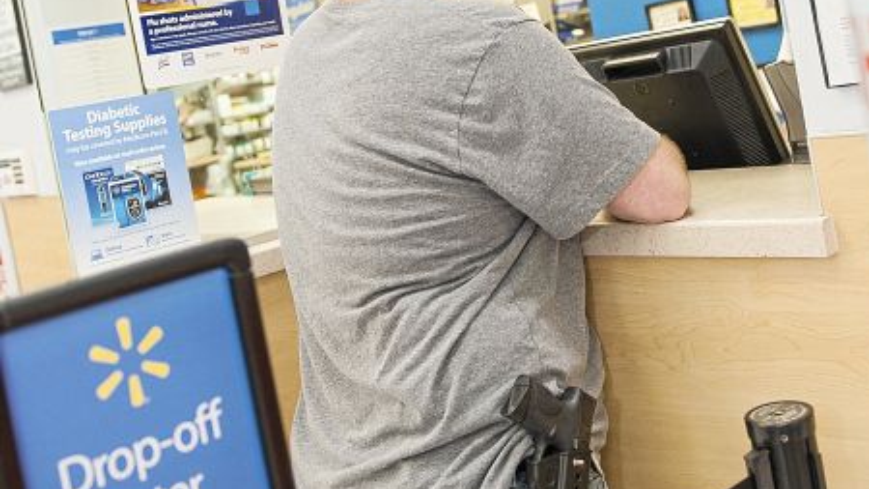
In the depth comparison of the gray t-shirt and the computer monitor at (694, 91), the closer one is the gray t-shirt.
